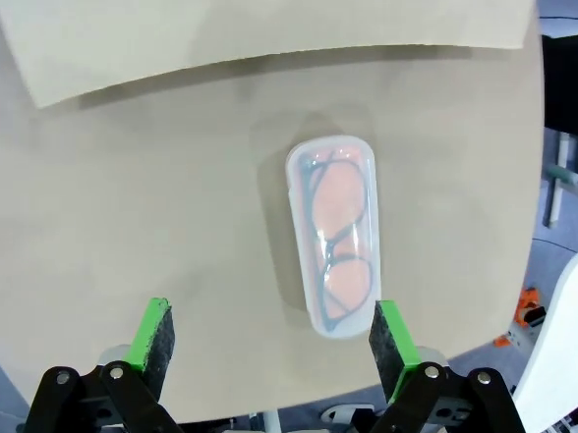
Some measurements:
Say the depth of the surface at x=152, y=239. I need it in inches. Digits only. 10.0
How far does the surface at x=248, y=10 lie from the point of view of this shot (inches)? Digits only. 6.6
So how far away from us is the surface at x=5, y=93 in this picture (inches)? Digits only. 7.5
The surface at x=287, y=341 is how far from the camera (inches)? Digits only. 12.4
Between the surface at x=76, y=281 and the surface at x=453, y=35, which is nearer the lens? surface at x=453, y=35
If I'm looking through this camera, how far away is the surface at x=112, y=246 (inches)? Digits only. 9.9
